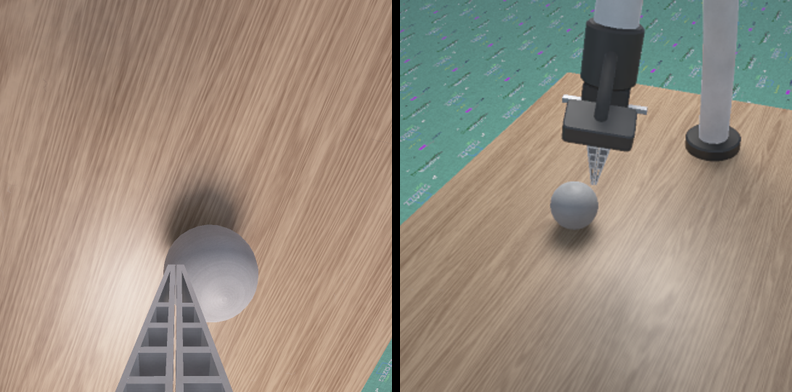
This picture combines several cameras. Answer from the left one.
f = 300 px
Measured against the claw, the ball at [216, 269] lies right.
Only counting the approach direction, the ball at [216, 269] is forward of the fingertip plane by 4.6 centimeters.
